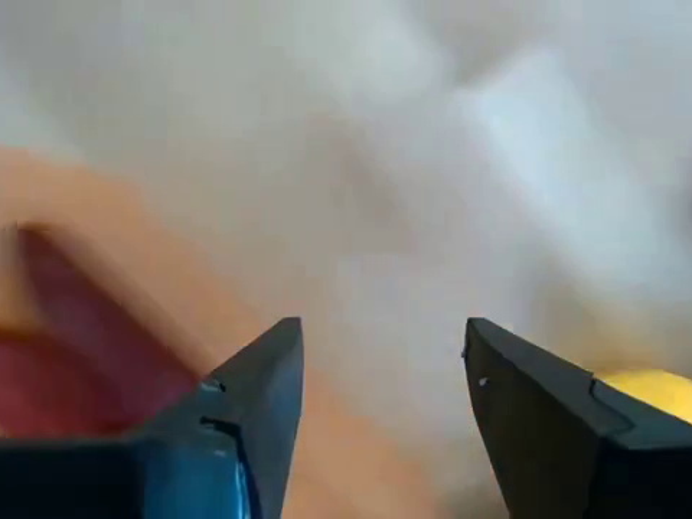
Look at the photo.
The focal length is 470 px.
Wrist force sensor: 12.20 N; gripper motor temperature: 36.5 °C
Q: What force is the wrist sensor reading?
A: The wrist force sensor reads 12.20 N.
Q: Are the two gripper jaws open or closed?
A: The gripper jaws are open, with a clear gap between them.
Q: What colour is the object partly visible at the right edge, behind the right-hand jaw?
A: The object at the right edge is yellow.
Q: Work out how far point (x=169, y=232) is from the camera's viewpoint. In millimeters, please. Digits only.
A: 212
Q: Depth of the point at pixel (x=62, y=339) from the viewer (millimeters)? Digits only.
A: 227
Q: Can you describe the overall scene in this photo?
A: This is a very blurry close-up view past two dark gripper jaws at the bottom of the frame. Behind them is a pale, whitish background with a peach-toned area, and a dark red shape sits at the lower left.
